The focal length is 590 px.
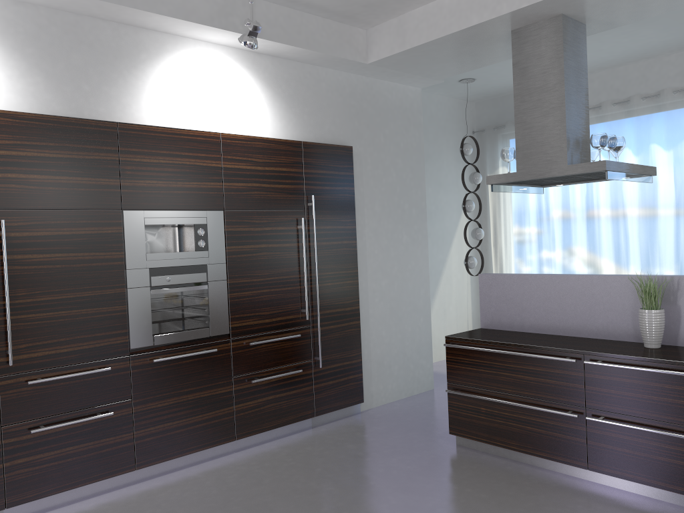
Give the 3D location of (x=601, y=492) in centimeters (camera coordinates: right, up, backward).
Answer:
(160, -145, -365)

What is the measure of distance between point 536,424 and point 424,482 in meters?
0.86

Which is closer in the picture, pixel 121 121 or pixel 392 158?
pixel 121 121

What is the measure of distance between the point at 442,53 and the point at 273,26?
4.85ft

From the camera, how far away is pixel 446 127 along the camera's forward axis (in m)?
7.94

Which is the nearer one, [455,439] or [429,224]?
[455,439]

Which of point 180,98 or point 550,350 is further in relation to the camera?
point 180,98

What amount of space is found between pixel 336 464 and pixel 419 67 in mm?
3555

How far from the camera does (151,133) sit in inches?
165

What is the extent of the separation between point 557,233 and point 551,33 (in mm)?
3568

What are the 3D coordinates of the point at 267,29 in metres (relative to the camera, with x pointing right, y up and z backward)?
(-0.58, 1.76, -4.59)

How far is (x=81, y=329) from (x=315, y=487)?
1.85 metres

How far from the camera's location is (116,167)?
159 inches

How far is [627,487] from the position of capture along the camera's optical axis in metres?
3.65

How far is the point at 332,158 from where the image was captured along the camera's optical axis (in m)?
5.33

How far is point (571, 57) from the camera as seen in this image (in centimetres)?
439

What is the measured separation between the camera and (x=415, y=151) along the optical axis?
6197 mm

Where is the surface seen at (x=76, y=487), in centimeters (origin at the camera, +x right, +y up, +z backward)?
(-171, -149, -383)

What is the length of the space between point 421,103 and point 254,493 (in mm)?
4219

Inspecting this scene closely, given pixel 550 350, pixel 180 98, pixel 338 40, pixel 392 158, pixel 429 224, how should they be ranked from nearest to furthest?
pixel 550 350, pixel 180 98, pixel 338 40, pixel 392 158, pixel 429 224

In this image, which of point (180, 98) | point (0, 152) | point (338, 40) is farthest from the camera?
point (338, 40)

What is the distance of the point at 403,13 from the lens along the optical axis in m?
4.96

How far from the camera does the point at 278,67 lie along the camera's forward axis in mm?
5023
